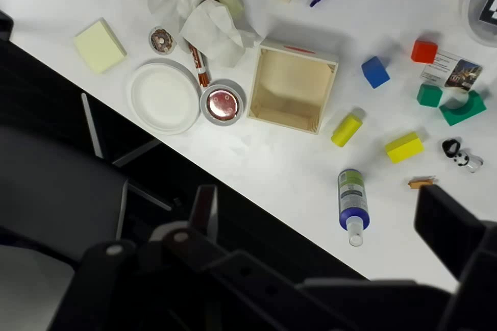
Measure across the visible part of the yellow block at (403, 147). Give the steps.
Real span ~ 6.3 cm
Opposite edges: (387, 155), (420, 139)
Apparent span = sqrt((420 - 387)**2 + (155 - 139)**2) = 37 px
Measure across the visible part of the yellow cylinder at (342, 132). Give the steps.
Real span ~ 6.2 cm
Opposite edges: (334, 143), (356, 117)
Apparent span = sqrt((356 - 334)**2 + (143 - 117)**2) = 34 px
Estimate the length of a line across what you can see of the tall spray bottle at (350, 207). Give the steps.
Real span ~ 4.9 cm
Opposite edges: (339, 208), (368, 207)
Apparent span = sqrt((368 - 339)**2 + (208 - 207)**2) = 29 px
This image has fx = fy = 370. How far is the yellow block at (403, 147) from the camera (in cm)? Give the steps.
Depth = focal length * real span / apparent span = 370 * 6.3 / 37 = 63.0 cm
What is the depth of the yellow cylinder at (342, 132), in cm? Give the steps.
Depth = focal length * real span / apparent span = 370 * 6.2 / 34 = 67.5 cm
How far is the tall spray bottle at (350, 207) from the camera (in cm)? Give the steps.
Depth = focal length * real span / apparent span = 370 * 4.9 / 29 = 62.5 cm
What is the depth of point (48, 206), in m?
1.268
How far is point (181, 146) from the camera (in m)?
0.811
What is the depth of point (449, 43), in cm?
60.8
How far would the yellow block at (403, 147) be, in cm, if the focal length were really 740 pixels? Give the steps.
Depth = focal length * real span / apparent span = 740 * 6.3 / 37 = 126.0 cm
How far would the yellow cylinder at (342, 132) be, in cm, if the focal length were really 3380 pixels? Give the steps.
Depth = focal length * real span / apparent span = 3380 * 6.2 / 34 = 616.4 cm
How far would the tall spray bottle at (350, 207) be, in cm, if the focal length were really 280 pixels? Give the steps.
Depth = focal length * real span / apparent span = 280 * 4.9 / 29 = 47.3 cm
